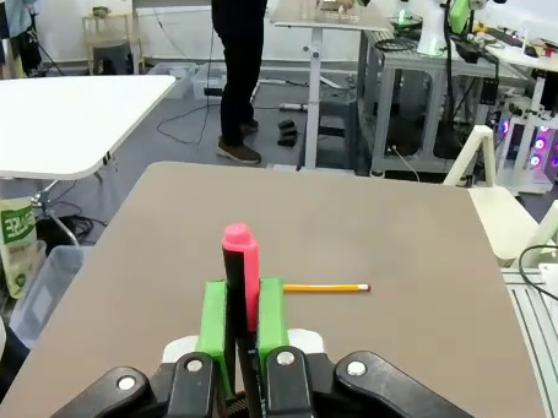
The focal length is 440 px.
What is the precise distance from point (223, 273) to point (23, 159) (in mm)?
553

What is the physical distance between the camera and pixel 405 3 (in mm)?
2874

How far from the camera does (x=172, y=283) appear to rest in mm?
567

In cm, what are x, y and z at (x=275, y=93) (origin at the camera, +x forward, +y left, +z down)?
(379.5, 2.4, -100.4)

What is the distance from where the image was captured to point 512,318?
0.531 metres

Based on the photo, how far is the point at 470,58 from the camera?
6.937ft

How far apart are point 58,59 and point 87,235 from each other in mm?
3257

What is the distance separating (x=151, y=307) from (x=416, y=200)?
47.4 centimetres

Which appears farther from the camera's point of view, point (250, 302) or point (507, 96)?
point (507, 96)

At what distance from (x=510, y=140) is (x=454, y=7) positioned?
2.524 meters

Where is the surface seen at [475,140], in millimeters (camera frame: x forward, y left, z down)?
(1146, -547, -184)

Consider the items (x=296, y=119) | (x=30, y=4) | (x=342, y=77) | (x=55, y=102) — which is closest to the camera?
(x=55, y=102)

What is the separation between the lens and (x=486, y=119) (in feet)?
8.309

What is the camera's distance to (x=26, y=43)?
2.595 meters

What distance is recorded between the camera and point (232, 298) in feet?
0.457

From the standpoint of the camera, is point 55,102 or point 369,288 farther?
point 55,102

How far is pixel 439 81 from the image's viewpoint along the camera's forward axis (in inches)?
86.75

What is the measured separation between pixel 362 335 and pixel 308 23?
6.091 ft

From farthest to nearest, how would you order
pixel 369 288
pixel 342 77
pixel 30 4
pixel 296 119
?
pixel 342 77
pixel 296 119
pixel 30 4
pixel 369 288

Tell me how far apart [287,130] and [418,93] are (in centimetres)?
94.0

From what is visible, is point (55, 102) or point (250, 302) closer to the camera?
point (250, 302)

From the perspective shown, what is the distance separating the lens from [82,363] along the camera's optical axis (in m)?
0.451

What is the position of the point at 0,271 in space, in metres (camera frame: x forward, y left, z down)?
(1.534, 1.112, 0.265)
